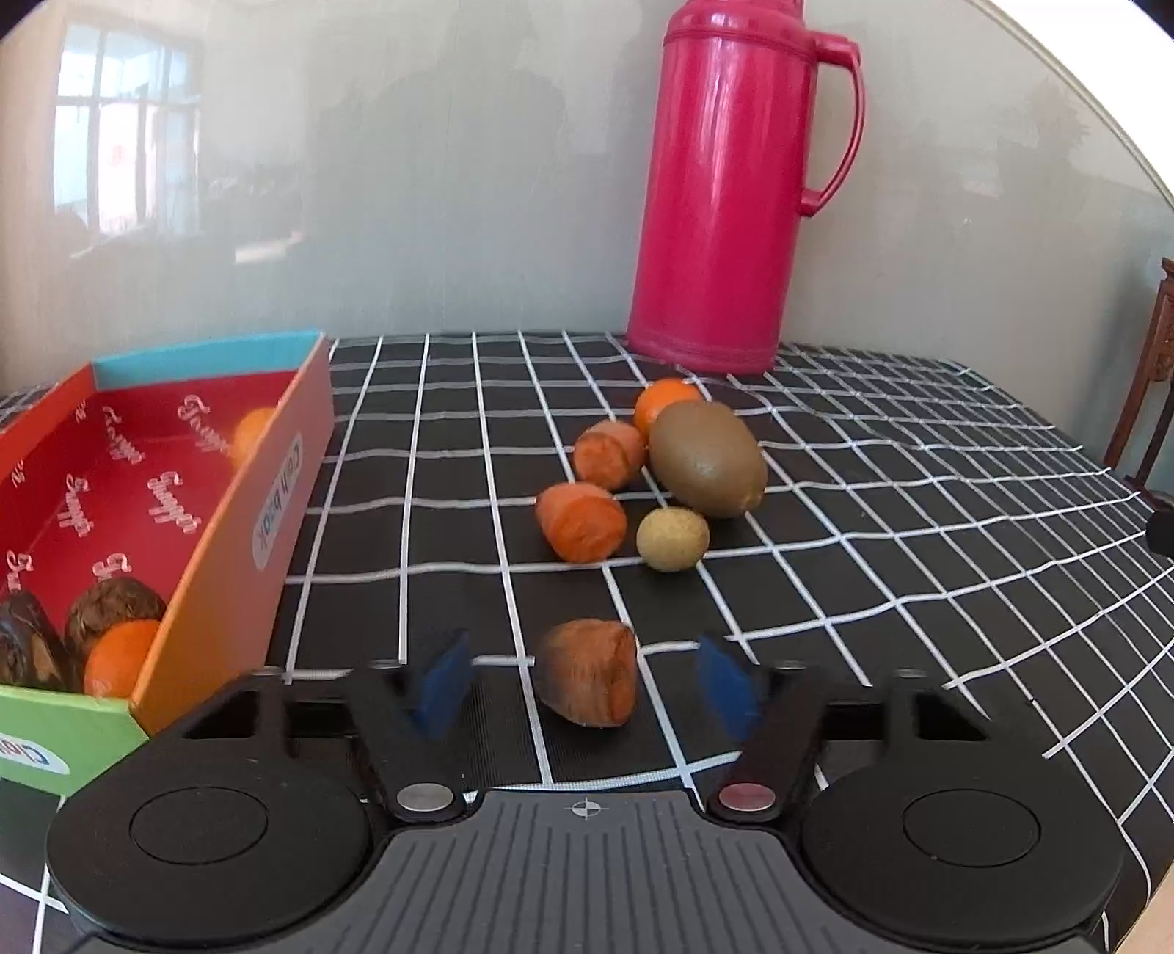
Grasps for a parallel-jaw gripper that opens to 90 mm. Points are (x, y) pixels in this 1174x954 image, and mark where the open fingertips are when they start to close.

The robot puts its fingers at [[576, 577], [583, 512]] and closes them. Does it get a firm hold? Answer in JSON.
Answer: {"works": true}

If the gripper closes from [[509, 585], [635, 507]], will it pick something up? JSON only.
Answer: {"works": true}

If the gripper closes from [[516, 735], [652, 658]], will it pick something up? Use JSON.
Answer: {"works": true}

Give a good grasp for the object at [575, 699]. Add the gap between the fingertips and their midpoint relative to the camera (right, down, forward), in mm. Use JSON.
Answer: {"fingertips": [[495, 682], [668, 705]], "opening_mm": 51, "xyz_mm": [-2, 54, 151]}

